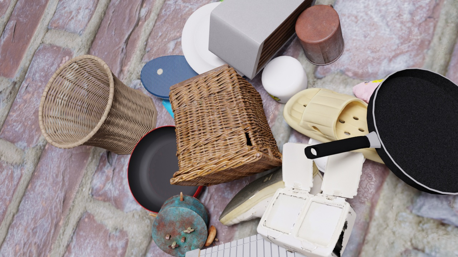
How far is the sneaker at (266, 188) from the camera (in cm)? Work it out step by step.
Edge pixels: (219, 219), (322, 176)
Actual span across the line of sight ≈ 22.9 cm
Span in pixels = √((322 - 219)² + (219 - 176)²) = 112 px
Focal length ≈ 330 px
Distance from the camera = focal length × actual span / span in pixels = 330 × 22.9 / 112 = 67.5 cm
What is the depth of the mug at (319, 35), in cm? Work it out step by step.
Edge pixels: (319, 4), (319, 65)
Actual span across the line of sight ≈ 13.1 cm
Span in pixels = 65 - 4 = 61 px
Distance from the camera = focal length × actual span / span in pixels = 330 × 13.1 / 61 = 70.9 cm
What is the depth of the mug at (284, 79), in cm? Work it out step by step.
Edge pixels: (265, 90), (301, 65)
Actual span across the line of sight ≈ 9.9 cm
Span in pixels = √((301 - 265)² + (90 - 65)²) = 44 px
Distance from the camera = focal length × actual span / span in pixels = 330 × 9.9 / 44 = 74.2 cm
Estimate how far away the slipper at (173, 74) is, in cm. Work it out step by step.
Edge pixels: (144, 88), (184, 56)
Actual span across the line of sight ≈ 13.0 cm
Span in pixels = √((184 - 144)² + (88 - 56)²) = 51 px
Distance from the camera = focal length × actual span / span in pixels = 330 × 13.0 / 51 = 84.1 cm
